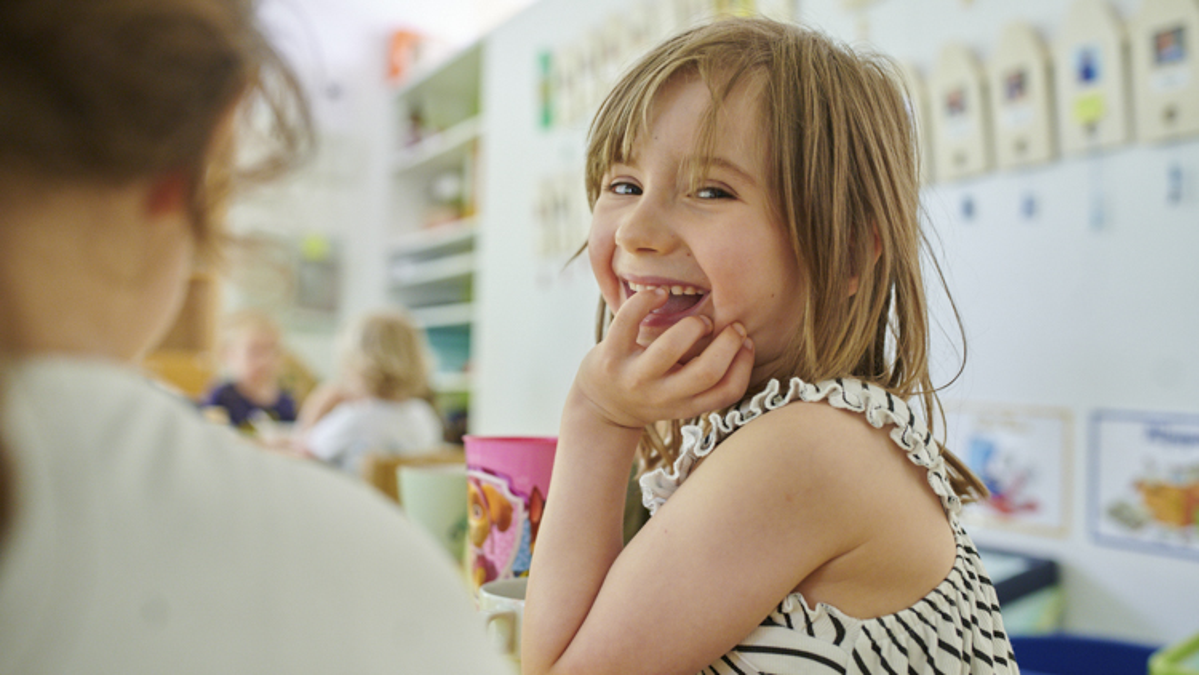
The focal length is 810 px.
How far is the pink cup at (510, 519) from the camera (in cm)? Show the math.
Edge pixels: (510, 436), (510, 578)
Physical span ≈ 10.9 cm
Apparent span = 578 − 436 = 142 px
Distance = focal length × physical span ÷ apparent span = 810 × 10.9 ÷ 142 = 62.2 cm
